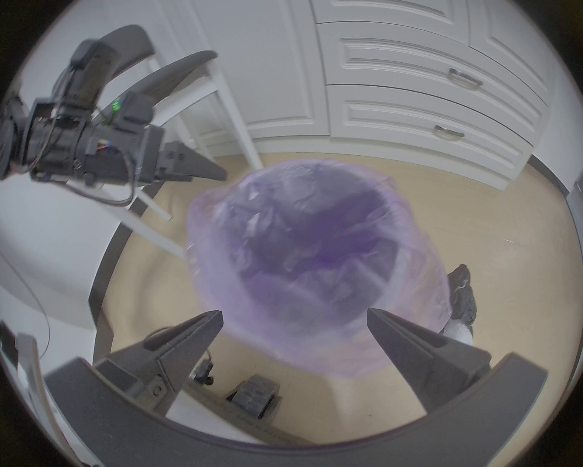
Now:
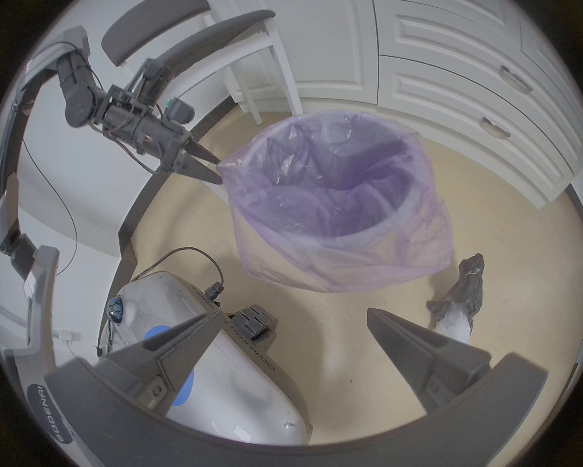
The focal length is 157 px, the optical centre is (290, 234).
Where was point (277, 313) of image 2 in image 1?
[277, 374]
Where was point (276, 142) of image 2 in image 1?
[237, 205]
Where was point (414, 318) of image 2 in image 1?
hidden
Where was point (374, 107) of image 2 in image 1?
[327, 138]
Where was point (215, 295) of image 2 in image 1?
[206, 374]
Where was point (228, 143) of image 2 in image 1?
[187, 194]
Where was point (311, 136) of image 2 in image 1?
[274, 196]
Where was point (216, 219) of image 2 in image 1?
[188, 282]
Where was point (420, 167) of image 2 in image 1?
[401, 220]
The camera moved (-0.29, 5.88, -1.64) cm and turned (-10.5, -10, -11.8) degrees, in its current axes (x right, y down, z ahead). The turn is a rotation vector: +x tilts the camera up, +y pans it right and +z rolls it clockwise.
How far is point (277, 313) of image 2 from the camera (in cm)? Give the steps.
Same point in image 1: (277, 374)
Lens distortion: too large to triangulate
Depth by eye ≈ 34.9 cm
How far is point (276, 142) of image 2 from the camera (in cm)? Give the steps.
Same point in image 1: (237, 205)
Lens distortion: too large to triangulate
Depth by eye ≈ 23.1 cm
